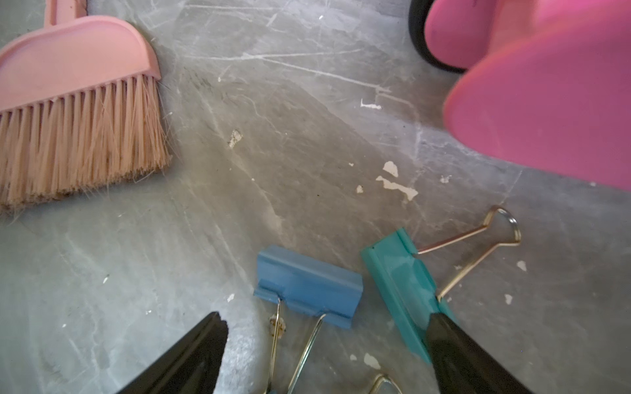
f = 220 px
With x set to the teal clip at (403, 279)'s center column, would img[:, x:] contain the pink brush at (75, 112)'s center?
no

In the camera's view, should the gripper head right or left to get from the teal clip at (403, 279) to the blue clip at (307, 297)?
left

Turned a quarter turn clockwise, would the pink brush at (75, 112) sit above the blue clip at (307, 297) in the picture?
yes

